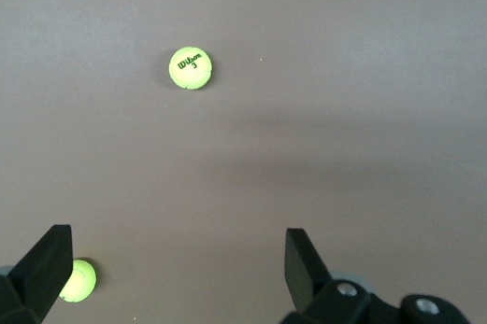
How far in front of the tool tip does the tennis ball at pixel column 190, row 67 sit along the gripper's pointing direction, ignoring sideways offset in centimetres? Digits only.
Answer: 41.4
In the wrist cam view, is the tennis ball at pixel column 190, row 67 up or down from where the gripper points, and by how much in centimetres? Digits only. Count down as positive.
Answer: -9.5
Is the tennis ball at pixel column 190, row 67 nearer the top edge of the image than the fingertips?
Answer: yes
